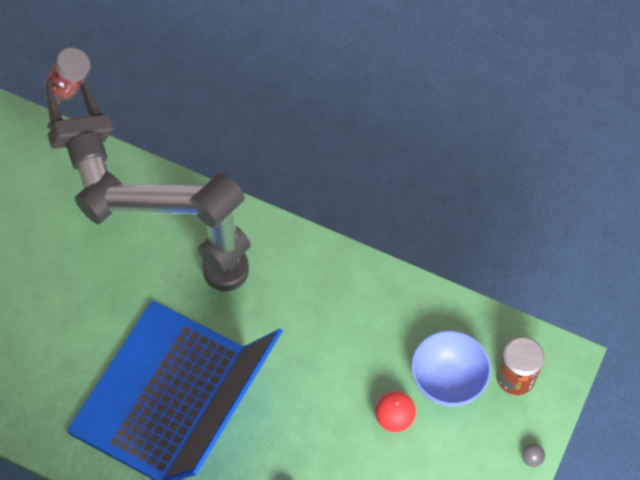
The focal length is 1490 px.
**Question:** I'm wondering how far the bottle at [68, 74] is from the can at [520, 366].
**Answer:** About 3.2ft, straight-line.

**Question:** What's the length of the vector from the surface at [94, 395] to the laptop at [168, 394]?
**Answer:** Around 0.4ft, point to point.

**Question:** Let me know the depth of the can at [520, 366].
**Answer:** Maybe 8.8ft.

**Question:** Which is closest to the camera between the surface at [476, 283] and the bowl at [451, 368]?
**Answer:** It's the bowl at [451, 368].

